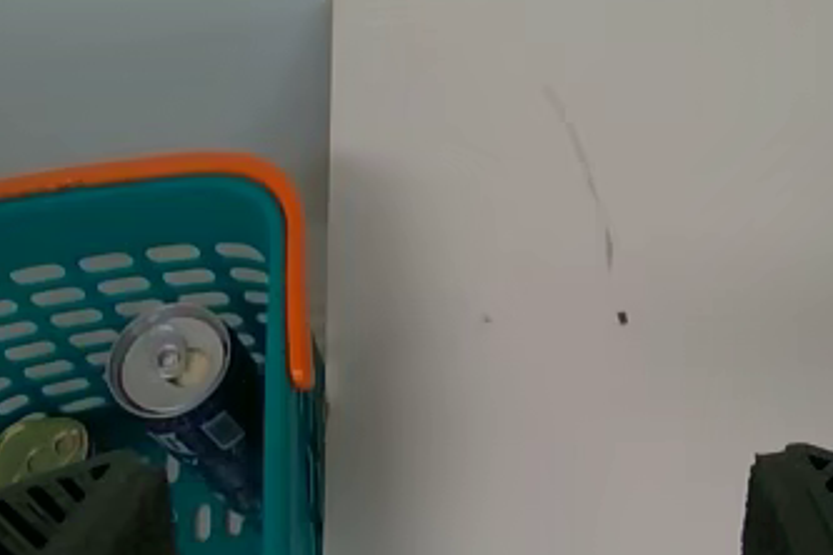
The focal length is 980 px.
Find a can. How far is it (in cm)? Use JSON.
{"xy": [178, 366], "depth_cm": 41.1}
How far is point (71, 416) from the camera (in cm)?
54.8
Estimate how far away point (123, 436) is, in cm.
55.5
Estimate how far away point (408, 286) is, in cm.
43.1
